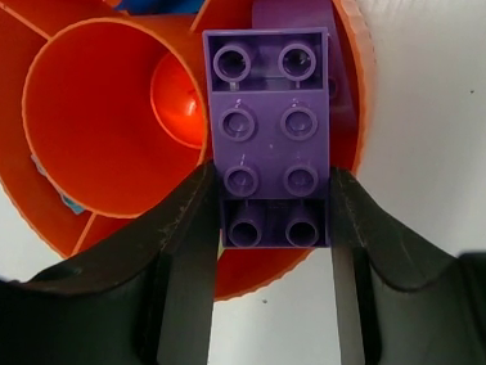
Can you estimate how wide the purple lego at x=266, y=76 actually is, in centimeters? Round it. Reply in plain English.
The real width of the purple lego at x=266, y=76 is roughly 3 cm.
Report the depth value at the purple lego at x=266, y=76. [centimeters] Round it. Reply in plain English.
In this image, the depth of the purple lego at x=266, y=76 is roughly 13 cm.
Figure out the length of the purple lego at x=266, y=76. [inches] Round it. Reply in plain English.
The true length of the purple lego at x=266, y=76, not its pixel size, is 2 in.
